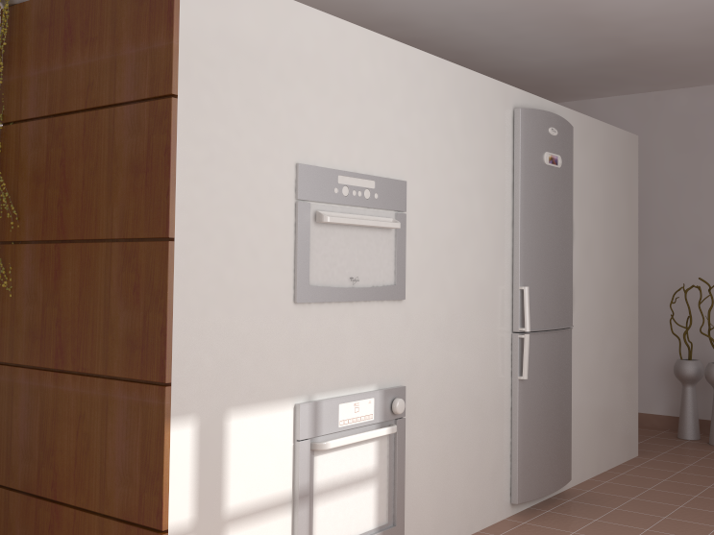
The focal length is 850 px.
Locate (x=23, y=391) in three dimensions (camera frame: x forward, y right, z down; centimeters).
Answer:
(280, -107, 40)

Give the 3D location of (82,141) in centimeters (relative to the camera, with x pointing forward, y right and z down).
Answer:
(263, -84, -39)

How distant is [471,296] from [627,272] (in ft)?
6.08

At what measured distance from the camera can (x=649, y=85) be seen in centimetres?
606

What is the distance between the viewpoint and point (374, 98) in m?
3.11

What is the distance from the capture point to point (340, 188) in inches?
116

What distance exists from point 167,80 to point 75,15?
51 centimetres

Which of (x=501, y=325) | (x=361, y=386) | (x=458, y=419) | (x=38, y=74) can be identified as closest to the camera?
(x=38, y=74)

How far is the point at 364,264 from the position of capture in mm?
3055

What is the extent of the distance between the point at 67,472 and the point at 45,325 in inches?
18.1

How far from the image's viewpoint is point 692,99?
6.07m

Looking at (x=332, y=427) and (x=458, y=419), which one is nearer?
(x=332, y=427)

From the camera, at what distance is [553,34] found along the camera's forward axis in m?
4.80

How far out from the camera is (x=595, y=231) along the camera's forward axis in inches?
186

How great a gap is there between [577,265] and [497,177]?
967 millimetres

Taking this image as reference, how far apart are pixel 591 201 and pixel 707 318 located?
161 cm

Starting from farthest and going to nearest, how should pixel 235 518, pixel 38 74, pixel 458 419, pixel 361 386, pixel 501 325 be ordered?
pixel 501 325
pixel 458 419
pixel 361 386
pixel 38 74
pixel 235 518

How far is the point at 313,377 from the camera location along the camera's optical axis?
2856 millimetres

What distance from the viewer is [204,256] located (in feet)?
8.13

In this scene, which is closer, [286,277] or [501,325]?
[286,277]

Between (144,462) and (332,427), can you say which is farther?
(332,427)

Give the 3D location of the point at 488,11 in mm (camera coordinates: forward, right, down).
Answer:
(4407, 691, -1347)

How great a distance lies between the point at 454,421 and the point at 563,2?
219 centimetres
